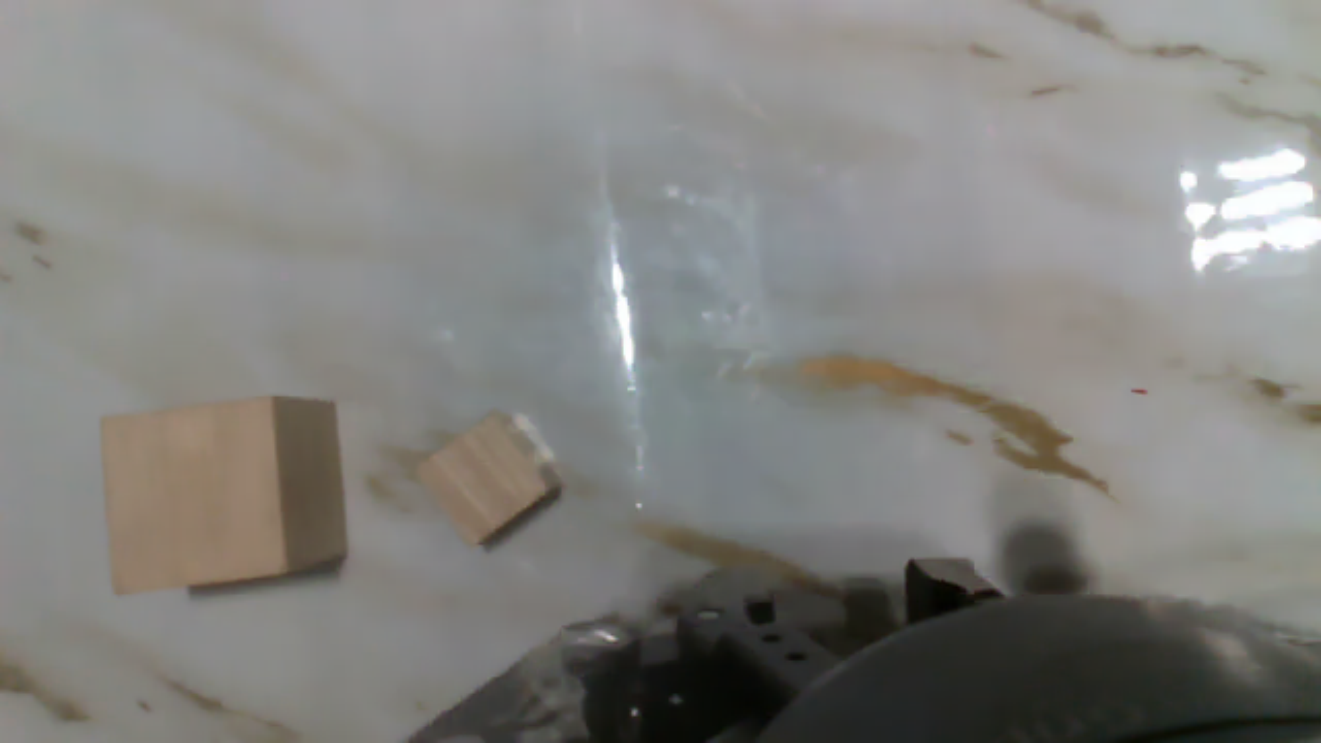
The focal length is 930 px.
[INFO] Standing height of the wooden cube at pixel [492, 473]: 29mm
